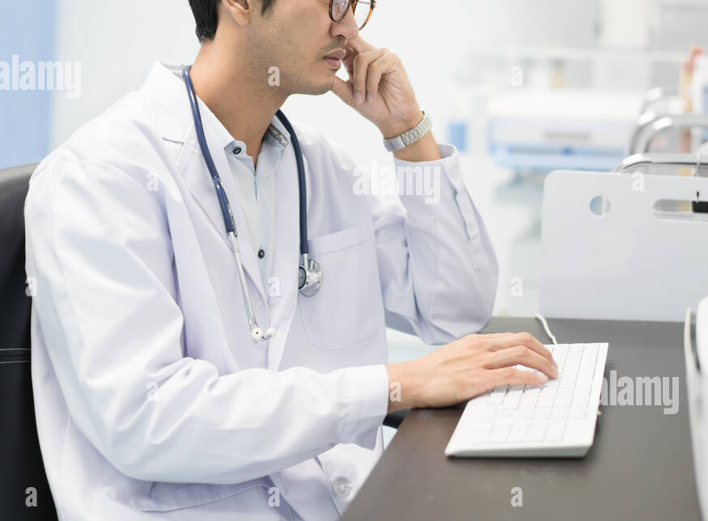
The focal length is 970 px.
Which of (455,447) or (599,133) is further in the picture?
(599,133)

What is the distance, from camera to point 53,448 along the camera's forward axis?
1.04 meters

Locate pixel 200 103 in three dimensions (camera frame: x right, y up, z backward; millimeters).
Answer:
(-188, 193, -1196)

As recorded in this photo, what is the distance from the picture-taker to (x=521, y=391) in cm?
103

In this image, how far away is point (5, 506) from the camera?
1.02 meters

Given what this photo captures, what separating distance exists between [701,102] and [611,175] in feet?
4.51

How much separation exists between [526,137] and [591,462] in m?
2.41

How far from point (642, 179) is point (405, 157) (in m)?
0.36

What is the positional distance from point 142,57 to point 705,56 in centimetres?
197

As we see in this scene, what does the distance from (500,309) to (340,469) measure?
2306 millimetres

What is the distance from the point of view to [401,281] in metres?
1.43

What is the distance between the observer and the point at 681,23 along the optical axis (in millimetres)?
3555

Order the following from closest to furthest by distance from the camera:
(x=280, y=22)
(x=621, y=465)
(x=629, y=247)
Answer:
(x=621, y=465)
(x=280, y=22)
(x=629, y=247)

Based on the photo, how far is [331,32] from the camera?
49.0 inches

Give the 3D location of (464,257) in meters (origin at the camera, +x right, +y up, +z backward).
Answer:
(0.16, 0.00, -1.39)

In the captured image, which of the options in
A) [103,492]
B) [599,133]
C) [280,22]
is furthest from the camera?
[599,133]

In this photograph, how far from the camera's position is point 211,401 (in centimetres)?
96

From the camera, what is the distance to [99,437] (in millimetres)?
985

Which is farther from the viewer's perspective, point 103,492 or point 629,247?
point 629,247

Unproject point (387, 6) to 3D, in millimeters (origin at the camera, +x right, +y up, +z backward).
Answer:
(113, 869, -3299)

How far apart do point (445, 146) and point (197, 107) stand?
0.41 meters

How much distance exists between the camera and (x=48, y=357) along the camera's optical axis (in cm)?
106

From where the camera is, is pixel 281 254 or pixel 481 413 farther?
pixel 281 254
